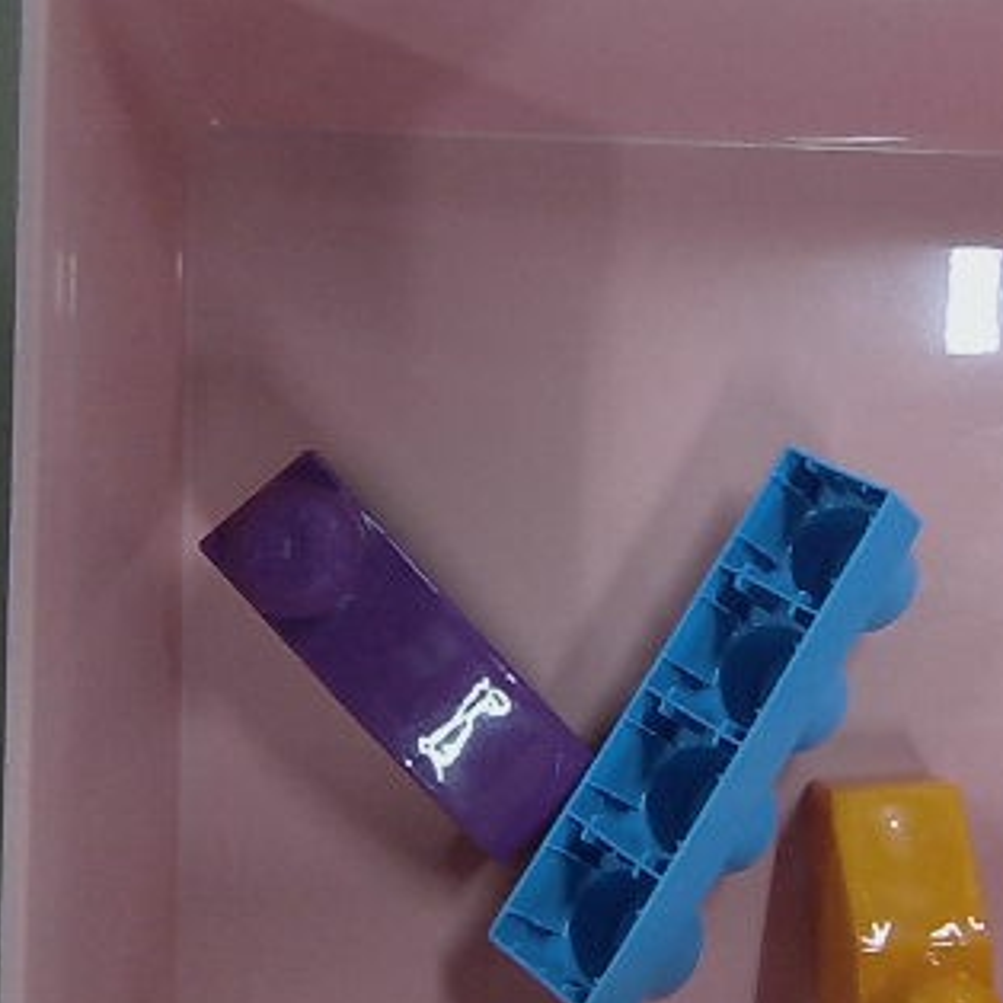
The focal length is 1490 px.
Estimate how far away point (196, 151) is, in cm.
35.5
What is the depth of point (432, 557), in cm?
35.4
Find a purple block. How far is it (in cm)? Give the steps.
Position in the image: (305, 554)
Endpoints: (254, 497), (550, 818)
Size in the image = √((550 − 254)² + (818 − 497)²) = 437 px
Actual size ≈ 9.4 cm
Depth = focal length × actual size / size in the image = 1490 × 9.4 / 437 = 32.1 cm
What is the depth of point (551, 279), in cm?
36.5
